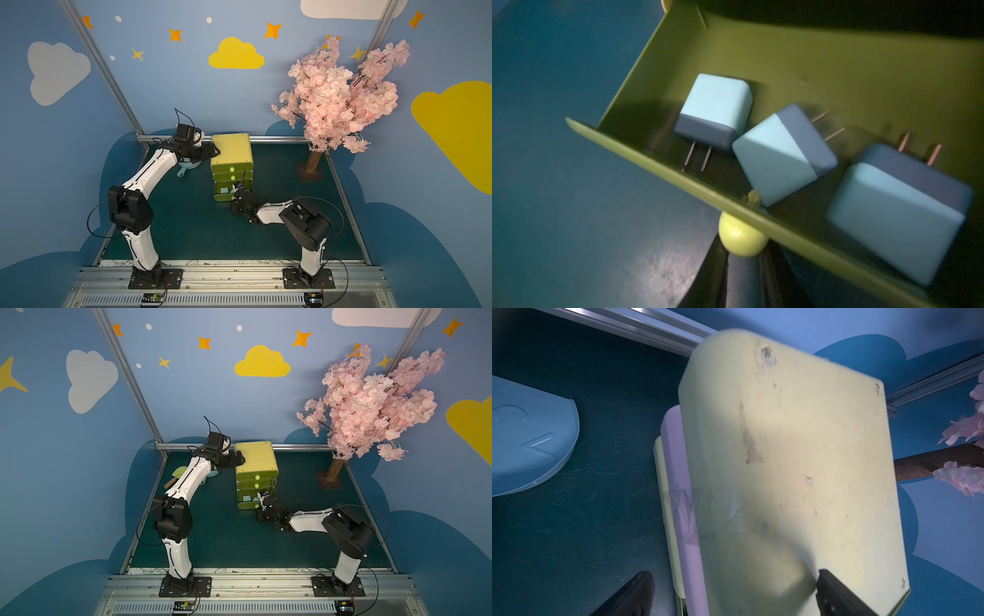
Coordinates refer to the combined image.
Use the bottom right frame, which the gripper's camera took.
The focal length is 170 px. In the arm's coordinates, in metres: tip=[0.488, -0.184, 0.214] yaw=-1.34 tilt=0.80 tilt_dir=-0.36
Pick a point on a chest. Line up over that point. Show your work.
Chest: pixel (785, 441)
Going straight down, the gripper lands at: (736, 564)
Error right in the picture ~ 0.017 m
Error up in the picture ~ 0.062 m
Picture right, in the arm's axes = (cos(yaw), sin(yaw)) = (cos(-1.34), sin(-1.34)) = (0.229, -0.973)
Picture up, in the arm's axes = (-sin(yaw), cos(yaw)) = (0.973, 0.229)
Move = error right * picture right + error up * picture up = 0.017 * (0.229, -0.973) + 0.062 * (0.973, 0.229) = (0.064, -0.002) m
New position = tip + move = (0.488, -0.184) + (0.064, -0.002) = (0.552, -0.186) m
Length of the move = sqrt(0.064**2 + (-0.002)**2) = 0.064 m
Lined up before moving (within 0.02 m)? 0.064 >= 0.02, so no
